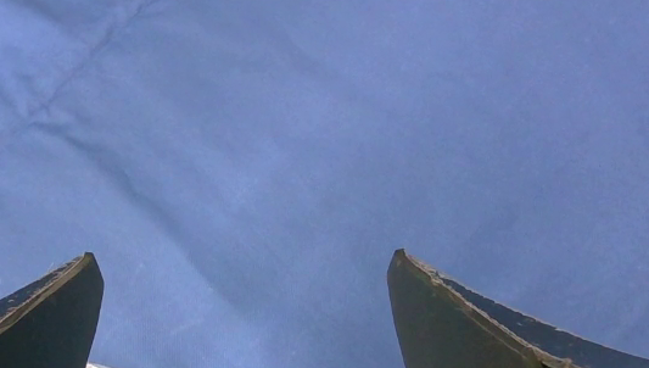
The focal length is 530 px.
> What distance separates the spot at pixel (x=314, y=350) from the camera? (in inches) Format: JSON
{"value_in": 10}
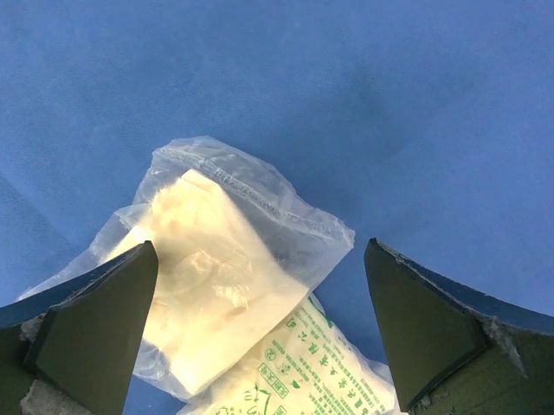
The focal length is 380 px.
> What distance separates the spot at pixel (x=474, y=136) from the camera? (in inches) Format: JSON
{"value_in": 8}
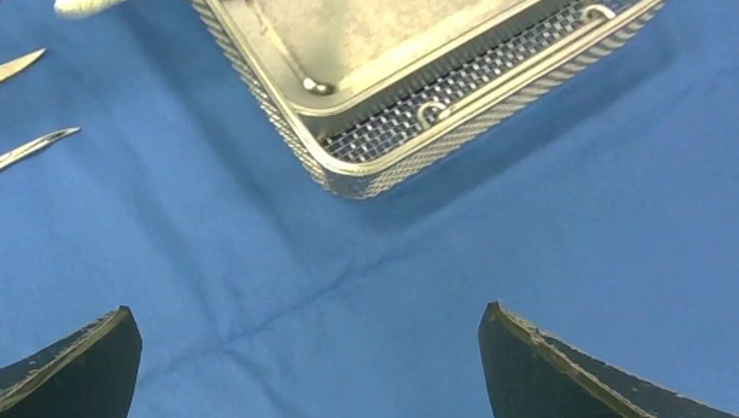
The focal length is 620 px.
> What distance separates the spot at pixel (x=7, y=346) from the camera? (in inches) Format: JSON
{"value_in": 12}
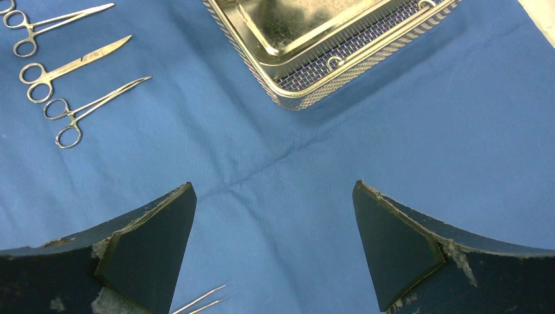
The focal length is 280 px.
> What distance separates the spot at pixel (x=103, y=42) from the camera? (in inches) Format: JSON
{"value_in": 13}
